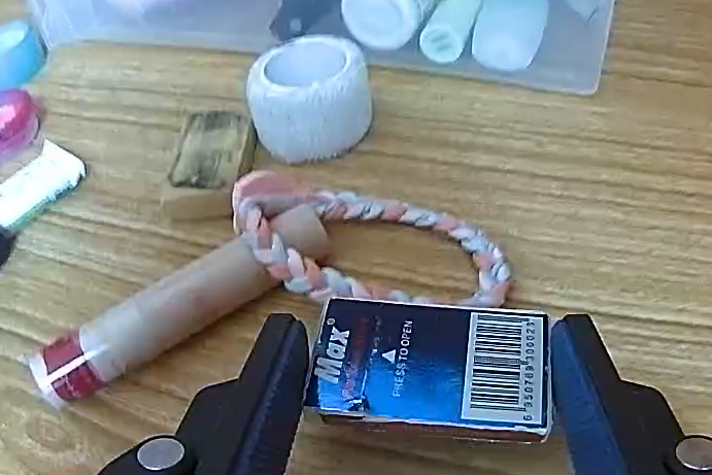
If a divider were set up midway between the white tape roll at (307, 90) and the pale green tube, which compartment would the pale green tube end up in, from the camera's view: right or left? right
If motion from the white tape roll's position to the pale green tube's position continued one more equal step, would it end up to the left or right of the pale green tube? right
